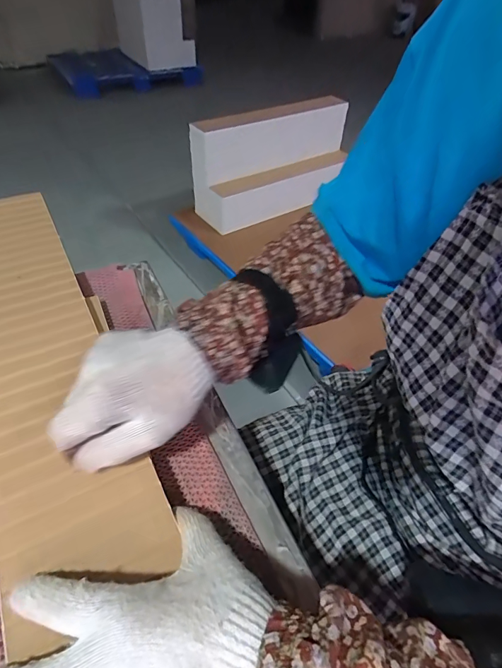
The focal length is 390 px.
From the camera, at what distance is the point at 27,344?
1.775 feet

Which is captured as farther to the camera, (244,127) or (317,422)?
(244,127)

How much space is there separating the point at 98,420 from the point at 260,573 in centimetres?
16.0

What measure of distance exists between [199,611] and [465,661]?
0.14 metres

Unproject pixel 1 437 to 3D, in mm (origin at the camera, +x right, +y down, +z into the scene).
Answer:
(-291, 121, 460)

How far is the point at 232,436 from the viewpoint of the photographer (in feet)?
1.20

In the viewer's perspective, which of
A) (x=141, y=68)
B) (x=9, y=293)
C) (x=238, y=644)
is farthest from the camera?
(x=141, y=68)

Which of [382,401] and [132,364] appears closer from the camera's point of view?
[132,364]

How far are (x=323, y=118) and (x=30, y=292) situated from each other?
138.5cm

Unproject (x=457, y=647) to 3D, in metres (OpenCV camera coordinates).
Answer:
(0.104, 0.159, 0.200)

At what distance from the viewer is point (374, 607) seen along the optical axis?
332 mm

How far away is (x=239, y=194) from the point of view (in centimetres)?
149.0

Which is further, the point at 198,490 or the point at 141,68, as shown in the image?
the point at 141,68

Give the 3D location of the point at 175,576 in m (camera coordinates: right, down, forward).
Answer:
(-0.046, 0.148, 0.240)

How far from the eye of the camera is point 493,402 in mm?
200

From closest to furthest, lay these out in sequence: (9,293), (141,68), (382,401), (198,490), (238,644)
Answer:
1. (238,644)
2. (198,490)
3. (382,401)
4. (9,293)
5. (141,68)

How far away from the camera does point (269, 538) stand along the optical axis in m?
0.31

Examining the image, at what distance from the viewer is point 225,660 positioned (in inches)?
7.60

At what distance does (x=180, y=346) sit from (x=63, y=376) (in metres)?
0.29

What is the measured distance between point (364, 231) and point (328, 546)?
29.2cm

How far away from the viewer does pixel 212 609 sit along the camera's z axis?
0.695 ft

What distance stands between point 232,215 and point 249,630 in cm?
146.5

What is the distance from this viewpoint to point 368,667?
18.1cm
